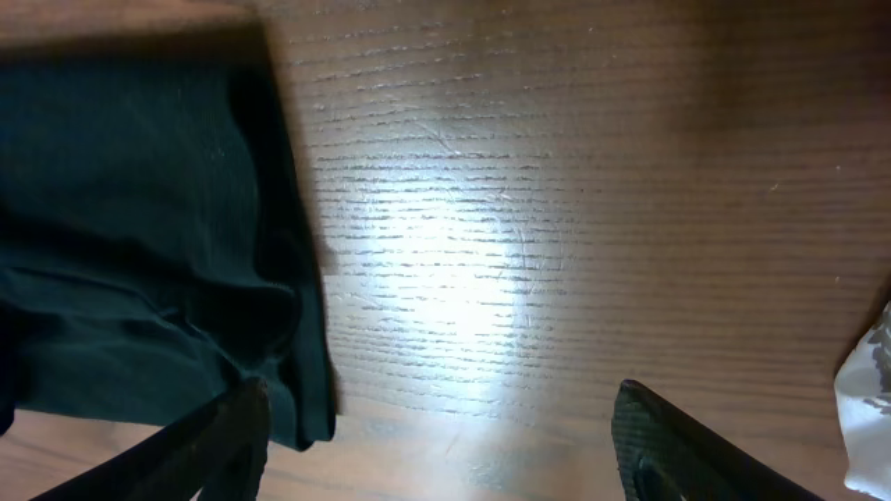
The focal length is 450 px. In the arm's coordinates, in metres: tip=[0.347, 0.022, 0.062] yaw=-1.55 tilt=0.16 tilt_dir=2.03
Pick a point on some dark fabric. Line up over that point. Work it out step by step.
Dark fabric: pixel (162, 291)
Going straight down, the gripper lands at: (472, 246)
Offset right in the image: about -0.112 m
Offset up in the image: about -0.017 m
Image right, in the arm's axes = (cos(yaw), sin(yaw)) = (cos(-1.55), sin(-1.55)) = (0.021, -1.000)
Image up, in the arm's axes = (-sin(yaw), cos(yaw)) = (1.000, 0.021)
Move = offset right * image right + offset up * image up = -0.112 * (0.021, -1.000) + (-0.017) * (1.000, 0.021) = (-0.019, 0.112) m
Goal = tip + move = (0.347, 0.022) + (-0.019, 0.112) = (0.328, 0.134) m
Length of the move = sqrt((-0.019)^2 + 0.112^2) = 0.114 m
Lined up already (within 0.02 m)? 0.114 >= 0.02, so no
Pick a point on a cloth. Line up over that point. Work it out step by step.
Cloth: pixel (865, 375)
Going straight down, the gripper lands at: (472, 246)
Offset right in the image: about 0.132 m
Offset up in the image: about -0.033 m
Image right, in the arm's axes = (cos(yaw), sin(yaw)) = (cos(-1.55), sin(-1.55)) = (0.021, -1.000)
Image up, in the arm's axes = (-sin(yaw), cos(yaw)) = (1.000, 0.021)
Move = offset right * image right + offset up * image up = 0.132 * (0.021, -1.000) + (-0.033) * (1.000, 0.021) = (-0.030, -0.133) m
Goal = tip + move = (0.347, 0.022) + (-0.030, -0.133) = (0.317, -0.111) m
Length of the move = sqrt((-0.030)^2 + (-0.133)^2) = 0.136 m
Lined up already (within 0.02 m)? 0.136 >= 0.02, so no
